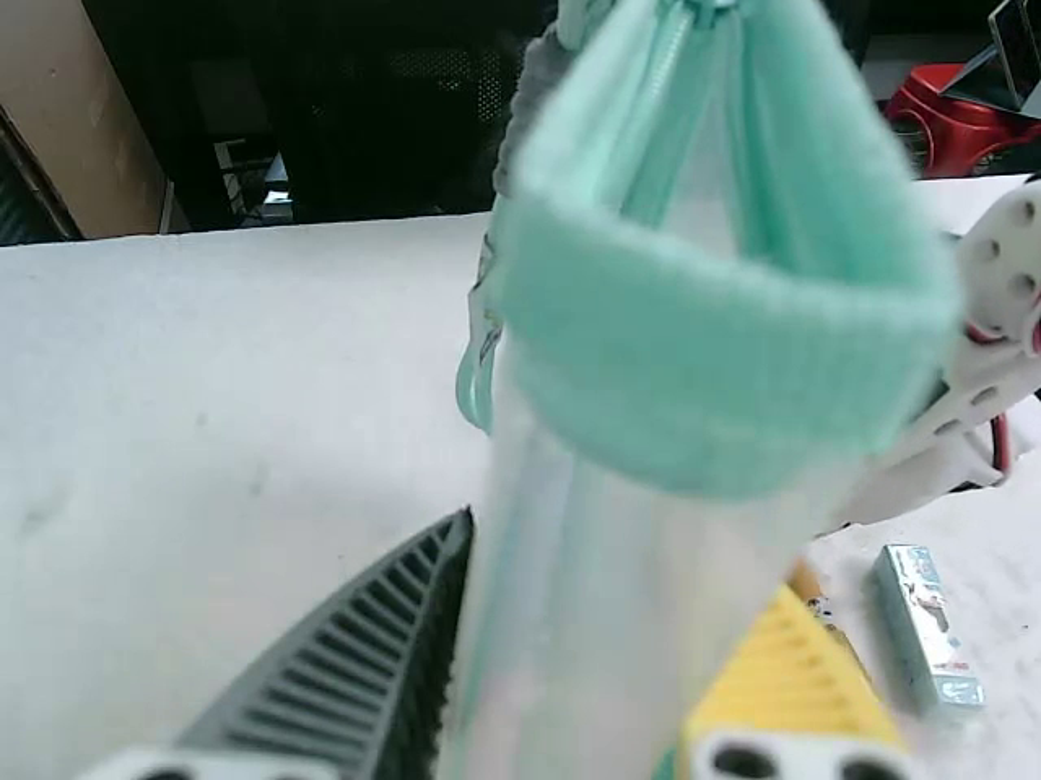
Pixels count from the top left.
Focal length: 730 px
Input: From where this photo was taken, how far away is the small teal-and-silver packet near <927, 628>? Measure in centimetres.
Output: 24 centimetres
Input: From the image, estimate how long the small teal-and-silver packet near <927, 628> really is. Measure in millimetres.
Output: 57 millimetres
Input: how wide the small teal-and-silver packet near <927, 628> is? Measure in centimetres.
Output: 2 centimetres
